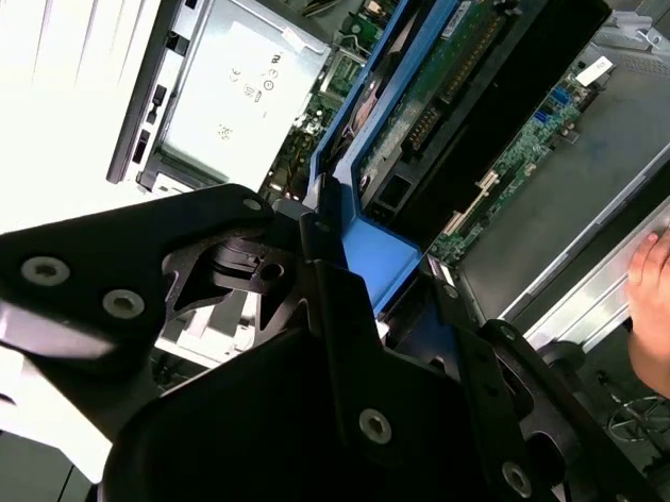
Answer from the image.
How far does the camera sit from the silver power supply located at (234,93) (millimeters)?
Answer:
284 millimeters.
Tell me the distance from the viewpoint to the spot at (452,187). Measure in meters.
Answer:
0.126 meters.
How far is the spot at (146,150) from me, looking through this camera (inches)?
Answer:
11.6 inches.
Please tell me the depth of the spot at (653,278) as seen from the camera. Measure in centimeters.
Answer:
50.4 centimeters.
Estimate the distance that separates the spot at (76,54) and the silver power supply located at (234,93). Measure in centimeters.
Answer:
25.3 centimeters.
